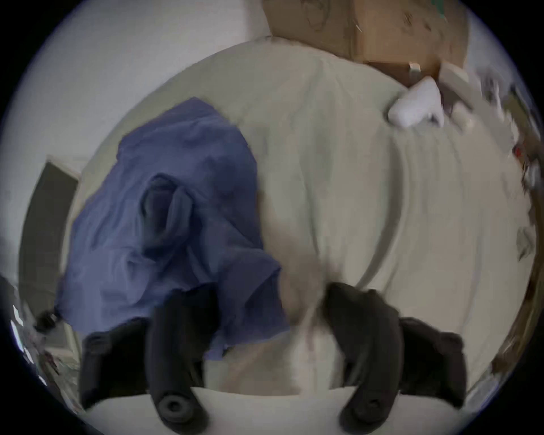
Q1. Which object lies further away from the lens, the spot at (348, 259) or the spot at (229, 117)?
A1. The spot at (229, 117)

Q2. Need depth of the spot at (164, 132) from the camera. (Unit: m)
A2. 0.161 m

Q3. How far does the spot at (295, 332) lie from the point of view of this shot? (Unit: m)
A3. 0.087 m

